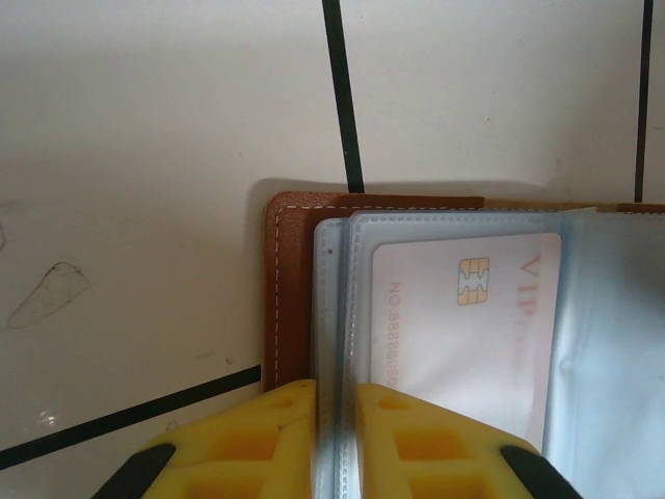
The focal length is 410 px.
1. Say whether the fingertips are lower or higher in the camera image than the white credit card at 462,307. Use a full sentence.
In the camera image, the fingertips appear lower than the white credit card at 462,307.
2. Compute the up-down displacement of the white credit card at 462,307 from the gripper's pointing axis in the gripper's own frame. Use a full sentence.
Aligning the fingers with the white credit card at 462,307, as seen in the wrist camera, takes a vertical move of 1.7 cm up.
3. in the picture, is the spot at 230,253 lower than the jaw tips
No.
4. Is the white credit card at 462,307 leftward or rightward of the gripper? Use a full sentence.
The white credit card at 462,307 is positioned to the gripper's right.
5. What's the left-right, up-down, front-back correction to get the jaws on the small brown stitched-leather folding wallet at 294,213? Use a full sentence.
The TCP reaches the small brown stitched-leather folding wallet at 294,213 after a tool-frame translation of 0.9 cm to the left, 4.1 cm up and 1.2 cm forward.
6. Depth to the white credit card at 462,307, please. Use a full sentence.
The image puts the white credit card at 462,307 at a depth of 9.8 cm.
